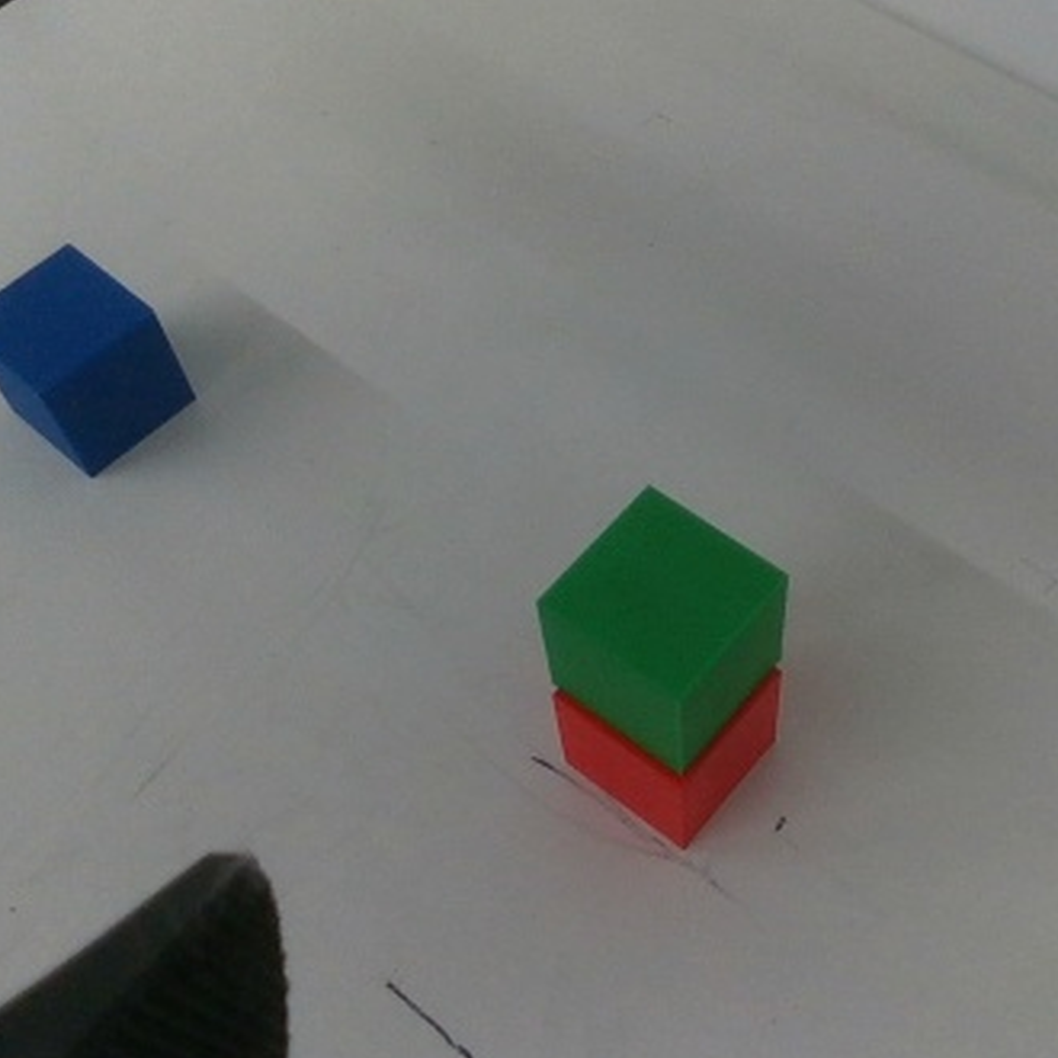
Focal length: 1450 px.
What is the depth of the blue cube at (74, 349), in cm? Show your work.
Physical size ≈ 7.1 cm
Opposite edges: (20, 277), (143, 441)
Size in the image = √((143 − 20)² + (441 − 277)²) = 205 px
Depth = focal length × physical size / size in the image = 1450 × 7.1 / 205 = 50.2 cm
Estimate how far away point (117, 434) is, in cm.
54.1
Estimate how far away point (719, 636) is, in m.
0.384
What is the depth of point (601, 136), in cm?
61.9
